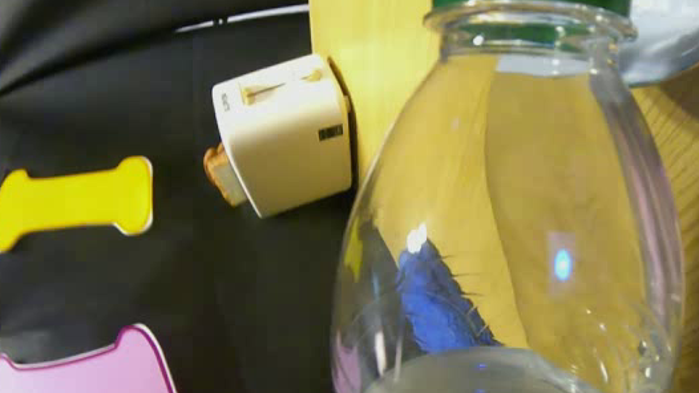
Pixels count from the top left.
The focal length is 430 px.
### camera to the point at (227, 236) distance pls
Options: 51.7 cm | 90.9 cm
51.7 cm

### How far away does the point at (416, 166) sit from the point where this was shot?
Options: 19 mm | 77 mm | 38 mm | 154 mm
77 mm

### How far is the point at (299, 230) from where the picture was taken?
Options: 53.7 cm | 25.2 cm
53.7 cm

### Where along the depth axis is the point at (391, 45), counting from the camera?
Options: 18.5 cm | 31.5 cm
31.5 cm

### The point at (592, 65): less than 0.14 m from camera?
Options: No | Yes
Yes

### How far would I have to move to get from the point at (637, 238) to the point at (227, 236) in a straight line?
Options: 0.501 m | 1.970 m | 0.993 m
0.501 m

